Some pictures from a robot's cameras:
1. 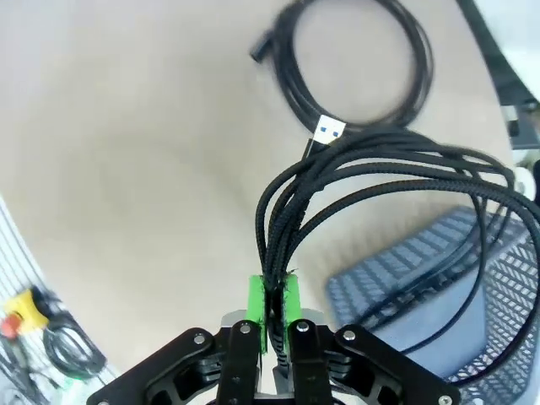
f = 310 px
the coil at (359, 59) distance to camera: 263 mm
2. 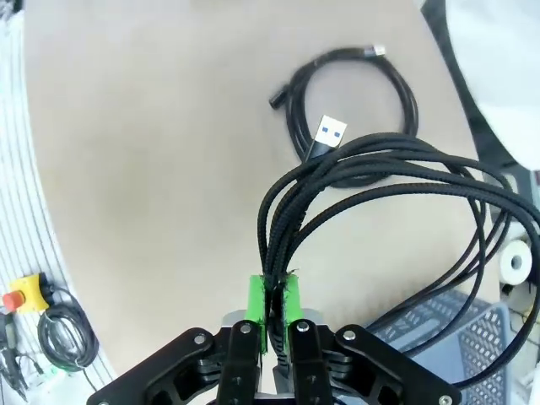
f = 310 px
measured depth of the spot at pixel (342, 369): 94 mm
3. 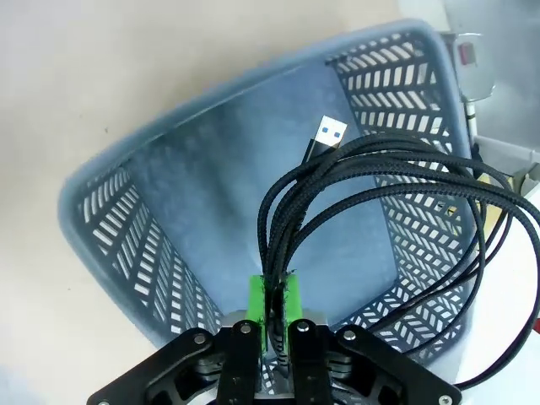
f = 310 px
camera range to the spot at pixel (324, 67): 243 mm
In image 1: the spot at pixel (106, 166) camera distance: 275 mm
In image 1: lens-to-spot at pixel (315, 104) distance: 267 mm
